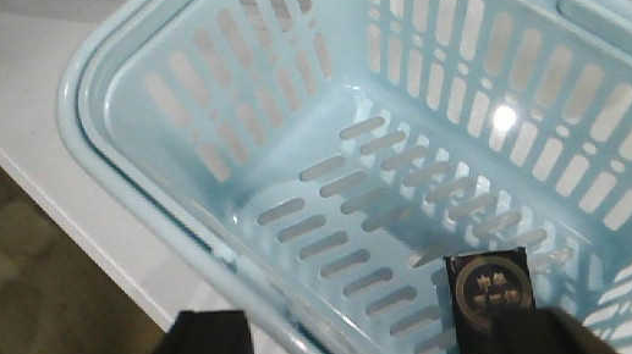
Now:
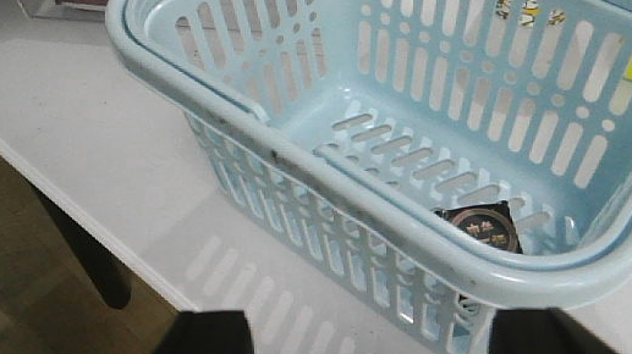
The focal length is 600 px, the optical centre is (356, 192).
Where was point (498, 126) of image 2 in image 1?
[522, 153]
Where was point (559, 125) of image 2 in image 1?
[590, 170]
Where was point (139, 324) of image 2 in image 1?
hidden
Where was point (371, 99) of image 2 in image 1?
[383, 99]
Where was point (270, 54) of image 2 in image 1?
[264, 75]
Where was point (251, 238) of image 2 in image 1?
hidden
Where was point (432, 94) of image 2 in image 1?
[450, 108]
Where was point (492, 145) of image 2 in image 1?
[515, 168]
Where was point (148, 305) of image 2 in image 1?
hidden
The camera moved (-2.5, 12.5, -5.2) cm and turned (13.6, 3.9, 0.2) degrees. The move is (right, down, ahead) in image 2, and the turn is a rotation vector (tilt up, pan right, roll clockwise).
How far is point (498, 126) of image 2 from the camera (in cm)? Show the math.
In image 1: (522, 153)
Lens distortion: small
With the camera's turn undone = (522, 153) rotated by (-13.6, -3.9, -0.2) degrees = (481, 296)
Shift in y = 296 - 126 = 170 px
Pixels from centre = 296 - 192 = 104 px
Depth = (focal length × move down - pixels from centre × move ahead) / shift = (600 × 12.5 - 104 × (-5.2)) / 170 = (7500 - (-540.8)) / 170 = 8040.8 / 170 = 47.3 cm
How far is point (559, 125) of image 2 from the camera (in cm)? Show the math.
In image 1: (590, 170)
Lens distortion: small
With the camera's turn undone = (590, 170) rotated by (-13.6, -3.9, -0.2) degrees = (548, 312)
Shift in y = 312 - 125 = 187 px
Pixels from centre = 312 - 192 = 120 px
Depth = (focal length × move down - pixels from centre × move ahead) / shift = (600 × 12.5 - 120 × (-5.2)) / 187 = (7500 - (-624)) / 187 = 8124 / 187 = 43.4 cm
